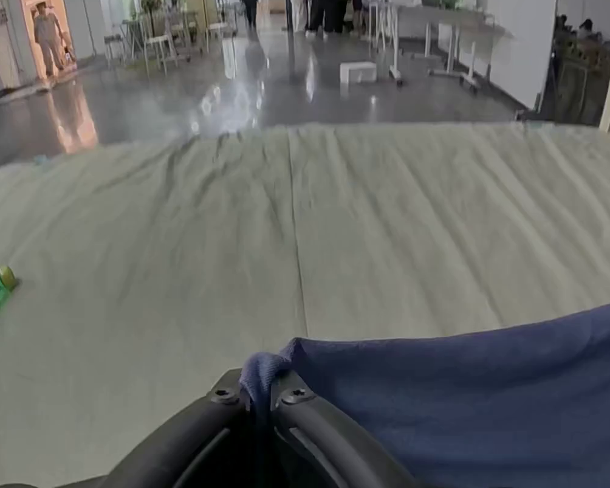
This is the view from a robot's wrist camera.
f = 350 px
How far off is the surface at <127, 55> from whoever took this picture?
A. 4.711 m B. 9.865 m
A. 4.711 m

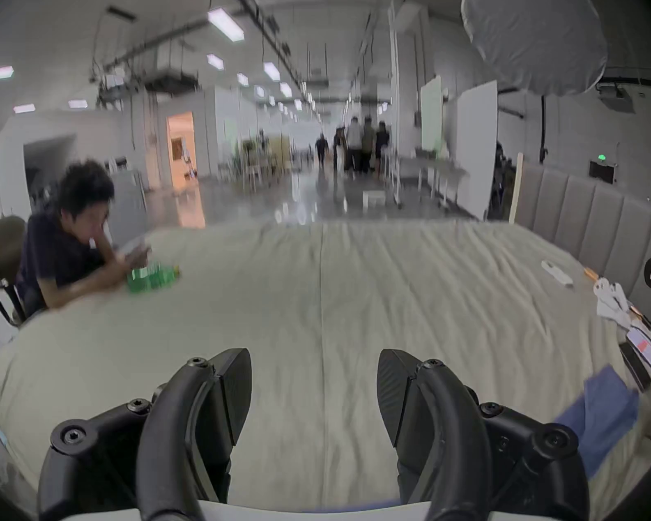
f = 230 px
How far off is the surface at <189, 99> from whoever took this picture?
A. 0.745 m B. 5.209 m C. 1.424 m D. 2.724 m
B. 5.209 m

